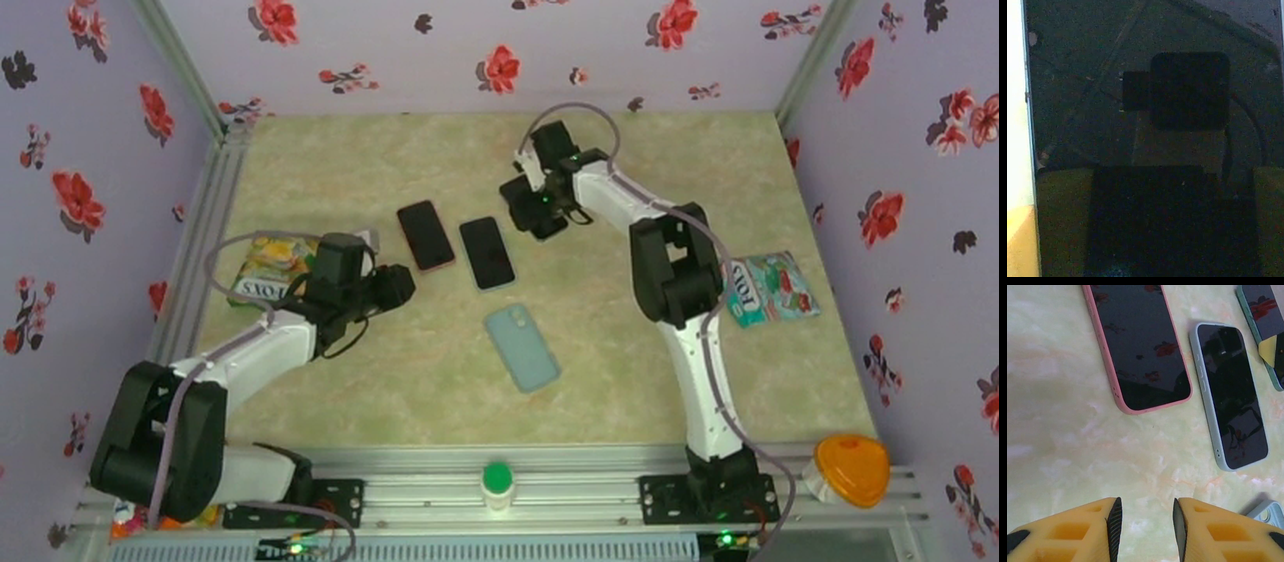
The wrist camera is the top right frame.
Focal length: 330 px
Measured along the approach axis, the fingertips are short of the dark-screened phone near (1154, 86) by 1.5 centimetres.
